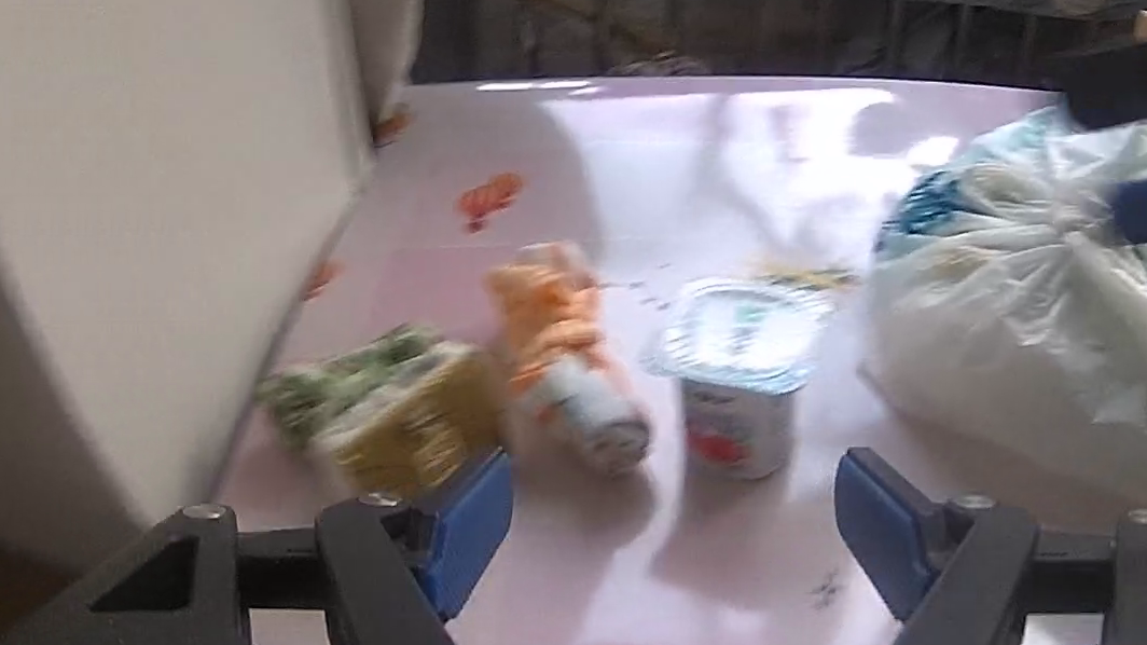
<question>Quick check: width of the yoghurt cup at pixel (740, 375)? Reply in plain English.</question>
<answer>Something like 0.057m.</answer>
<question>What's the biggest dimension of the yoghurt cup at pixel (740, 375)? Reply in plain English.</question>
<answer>Probably 0.081m.</answer>
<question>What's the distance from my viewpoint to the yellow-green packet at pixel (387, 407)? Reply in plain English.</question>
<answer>0.287m.</answer>
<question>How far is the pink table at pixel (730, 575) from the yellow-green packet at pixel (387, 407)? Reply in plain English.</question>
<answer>roughly 0.143m</answer>
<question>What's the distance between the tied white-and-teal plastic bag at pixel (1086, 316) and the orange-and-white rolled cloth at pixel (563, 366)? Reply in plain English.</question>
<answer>0.224m or so.</answer>
